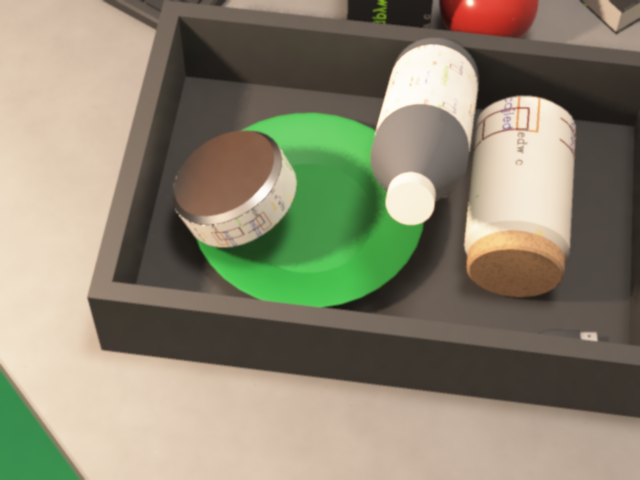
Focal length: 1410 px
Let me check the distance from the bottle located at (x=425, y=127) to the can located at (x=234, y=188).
Around 14.6 cm
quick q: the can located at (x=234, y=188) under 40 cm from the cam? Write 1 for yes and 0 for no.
0
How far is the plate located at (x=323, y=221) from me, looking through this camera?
Around 103.7 cm
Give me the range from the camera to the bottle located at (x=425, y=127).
Around 90.9 cm
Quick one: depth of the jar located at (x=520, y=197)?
Around 96.6 cm
